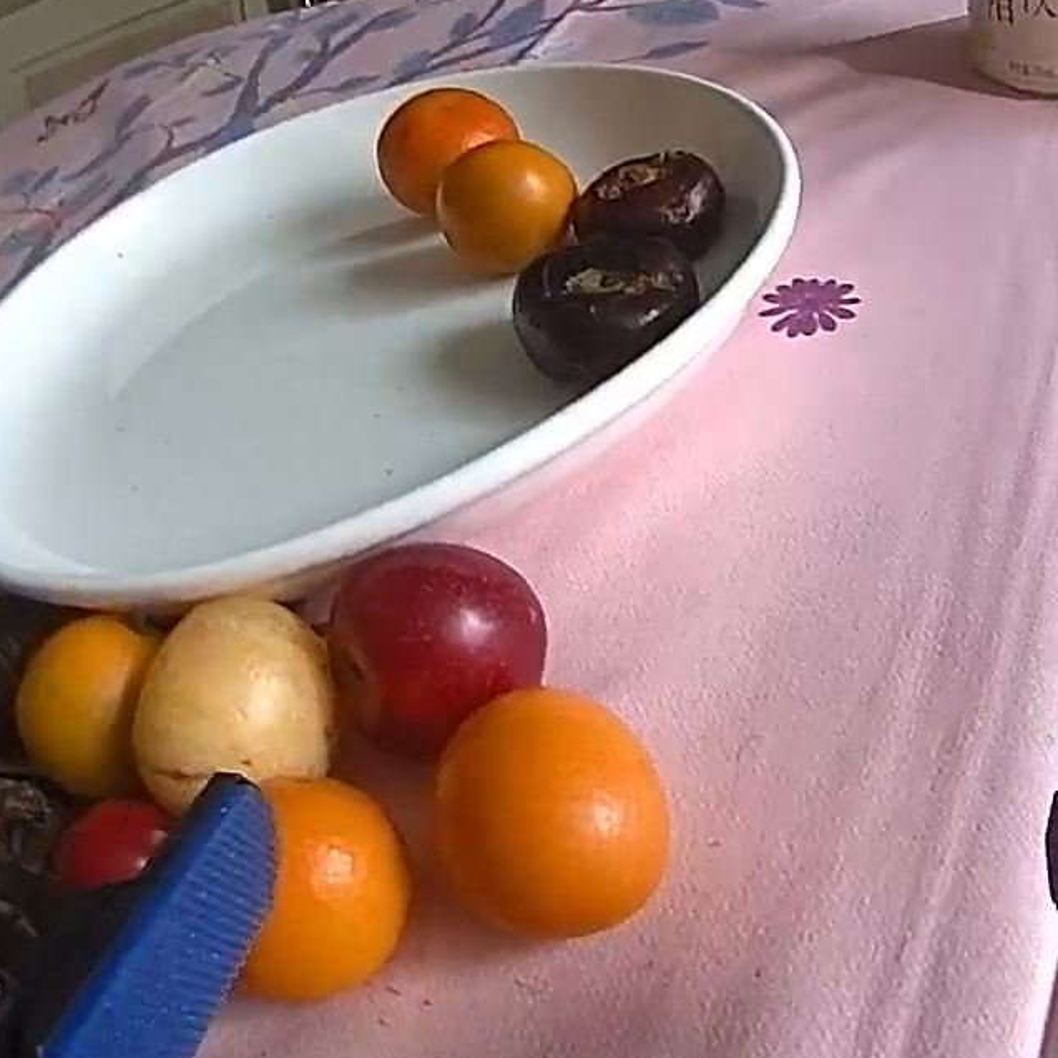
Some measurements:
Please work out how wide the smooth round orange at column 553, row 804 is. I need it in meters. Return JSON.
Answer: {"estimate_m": 0.034}
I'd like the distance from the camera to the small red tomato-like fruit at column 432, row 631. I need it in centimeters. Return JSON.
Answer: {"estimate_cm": 16.3}
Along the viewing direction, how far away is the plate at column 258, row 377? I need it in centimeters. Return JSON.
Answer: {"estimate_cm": 27.2}
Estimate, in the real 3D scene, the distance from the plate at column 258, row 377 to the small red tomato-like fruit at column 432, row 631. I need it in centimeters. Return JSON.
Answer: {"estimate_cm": 14.5}
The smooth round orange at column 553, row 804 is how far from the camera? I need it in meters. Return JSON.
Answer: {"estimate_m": 0.138}
